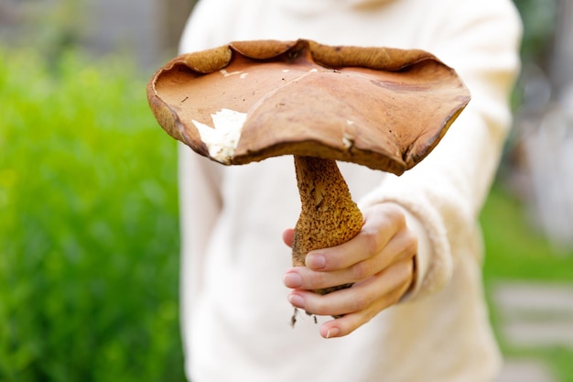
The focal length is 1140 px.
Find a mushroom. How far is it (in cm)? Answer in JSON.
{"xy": [309, 116], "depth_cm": 70.5}
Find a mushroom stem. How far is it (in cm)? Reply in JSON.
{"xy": [323, 211], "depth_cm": 80.9}
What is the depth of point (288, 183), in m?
1.146
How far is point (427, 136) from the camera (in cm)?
73.7
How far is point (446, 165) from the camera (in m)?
0.978
